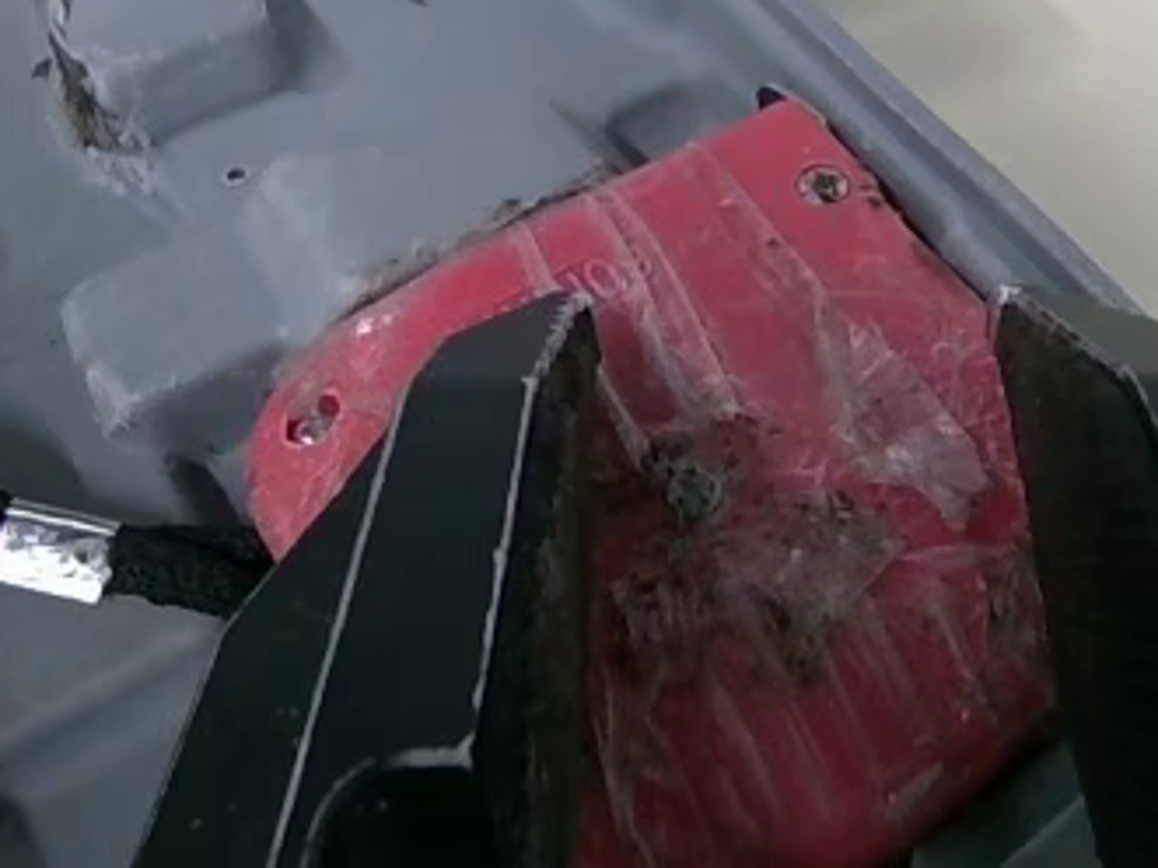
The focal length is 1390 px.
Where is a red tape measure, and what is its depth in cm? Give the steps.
Position in the image: (764, 579)
Edges: (473, 240), (949, 810)
Size in the image = sqrt((949 - 473)^2 + (810 - 240)^2) = 743 px
True size ≈ 5.4 cm
Distance = focal length * true size / size in the image = 1390 * 5.4 / 743 = 10.1 cm
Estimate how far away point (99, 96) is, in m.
0.126
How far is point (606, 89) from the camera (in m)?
0.135
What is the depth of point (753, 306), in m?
0.107
